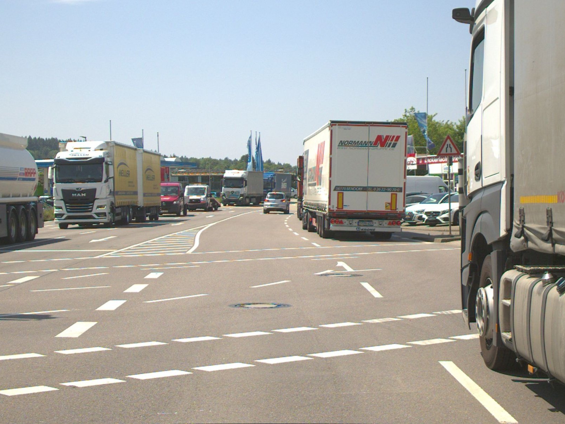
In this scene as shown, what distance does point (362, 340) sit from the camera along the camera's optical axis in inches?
489

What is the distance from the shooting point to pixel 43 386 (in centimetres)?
946

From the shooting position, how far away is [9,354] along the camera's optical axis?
1118 centimetres

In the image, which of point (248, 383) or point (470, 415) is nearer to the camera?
point (470, 415)

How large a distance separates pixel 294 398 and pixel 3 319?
6.43 metres

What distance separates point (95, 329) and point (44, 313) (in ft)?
6.48

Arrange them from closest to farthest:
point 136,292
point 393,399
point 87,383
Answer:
point 393,399 < point 87,383 < point 136,292

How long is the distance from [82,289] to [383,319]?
613cm

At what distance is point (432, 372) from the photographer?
33.8 ft

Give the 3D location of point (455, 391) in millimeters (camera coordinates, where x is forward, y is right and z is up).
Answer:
(9251, 1317, -1360)

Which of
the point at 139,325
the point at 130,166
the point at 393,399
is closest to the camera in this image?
the point at 393,399

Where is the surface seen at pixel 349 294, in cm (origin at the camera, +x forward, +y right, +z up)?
(1804, 99, -122)

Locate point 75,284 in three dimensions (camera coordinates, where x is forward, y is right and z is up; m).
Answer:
(20.19, -3.47, -1.20)

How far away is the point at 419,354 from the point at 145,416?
3.92 meters

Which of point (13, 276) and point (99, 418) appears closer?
point (99, 418)

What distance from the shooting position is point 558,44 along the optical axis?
8.07 m

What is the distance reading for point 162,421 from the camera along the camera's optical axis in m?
8.05

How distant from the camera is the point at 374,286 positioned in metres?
19.5

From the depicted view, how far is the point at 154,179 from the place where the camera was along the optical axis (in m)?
66.4

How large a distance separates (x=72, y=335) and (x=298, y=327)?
259 cm

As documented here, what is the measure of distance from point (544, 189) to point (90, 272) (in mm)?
15422

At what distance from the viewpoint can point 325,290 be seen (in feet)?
61.6
